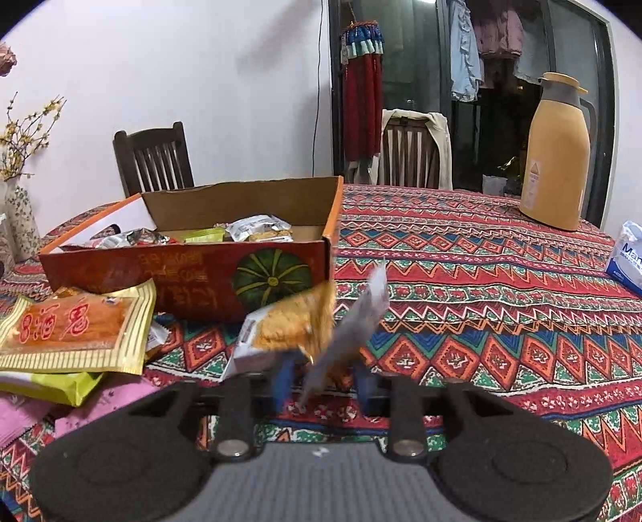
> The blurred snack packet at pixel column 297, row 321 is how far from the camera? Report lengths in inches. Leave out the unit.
6.1
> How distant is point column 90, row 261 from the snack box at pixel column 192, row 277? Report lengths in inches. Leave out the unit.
4.5
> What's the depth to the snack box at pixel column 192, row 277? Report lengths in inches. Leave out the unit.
8.1
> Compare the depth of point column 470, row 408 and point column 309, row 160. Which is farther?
point column 309, row 160
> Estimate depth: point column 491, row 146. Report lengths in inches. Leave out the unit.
109.6
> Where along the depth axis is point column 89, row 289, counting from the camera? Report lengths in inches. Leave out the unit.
9.0
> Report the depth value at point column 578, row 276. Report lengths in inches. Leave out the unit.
10.9
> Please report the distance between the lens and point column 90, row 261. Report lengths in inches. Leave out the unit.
8.2
